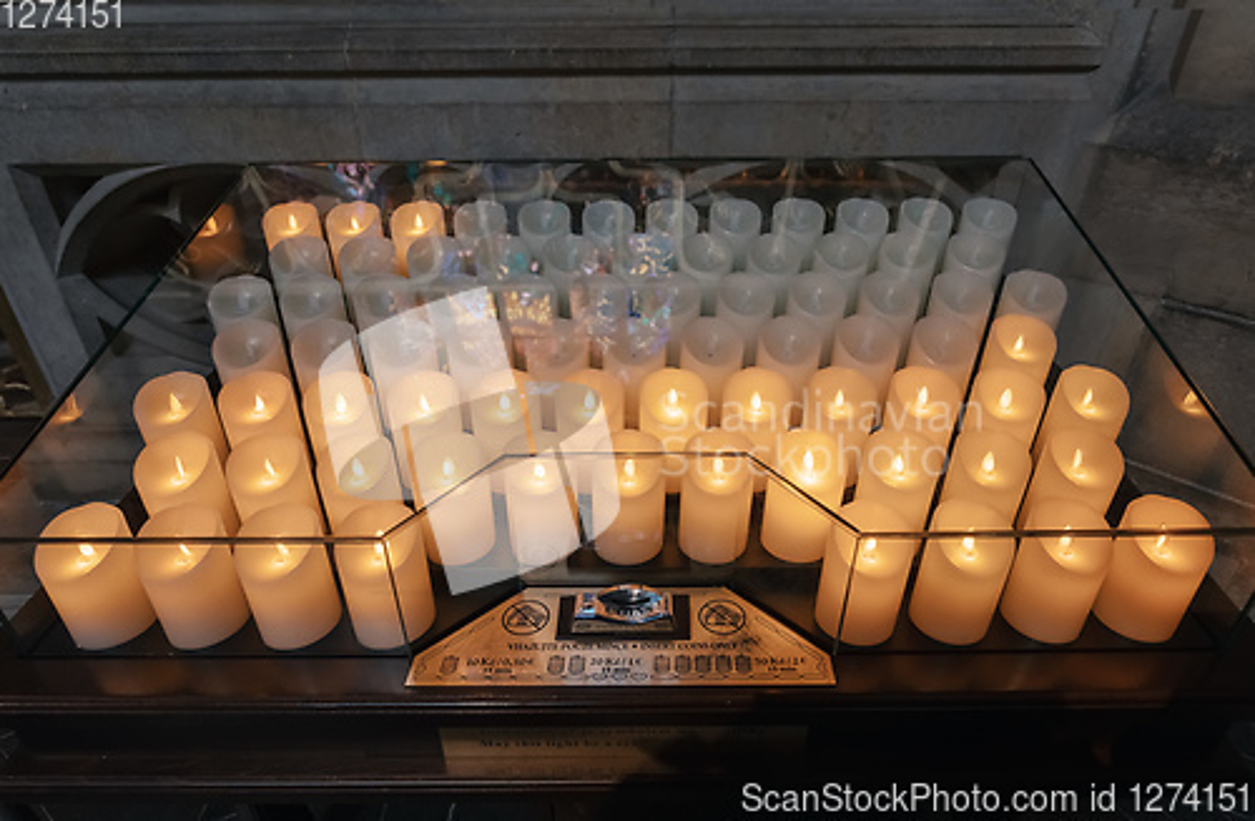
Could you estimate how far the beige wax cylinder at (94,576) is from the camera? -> 103.2 centimetres.
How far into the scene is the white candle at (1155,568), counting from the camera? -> 102.3 centimetres.
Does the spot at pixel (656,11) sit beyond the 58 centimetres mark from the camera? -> Yes.
